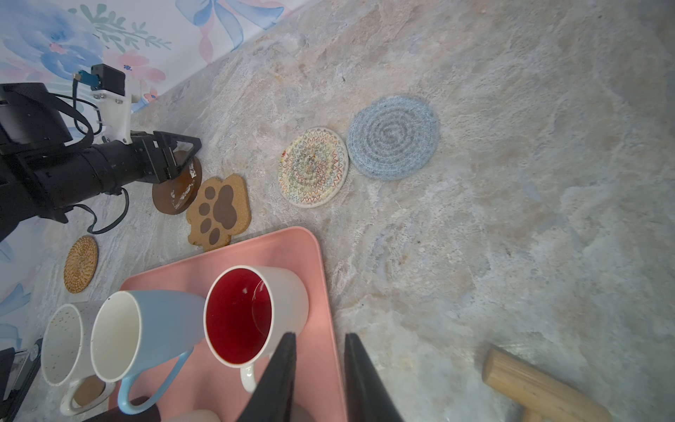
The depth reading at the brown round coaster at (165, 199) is 42.5 centimeters.
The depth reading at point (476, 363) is 22.0 centimeters.
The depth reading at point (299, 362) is 27.6 centimeters.
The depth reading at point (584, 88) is 23.4 centimeters.
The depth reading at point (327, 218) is 30.7 centimeters.
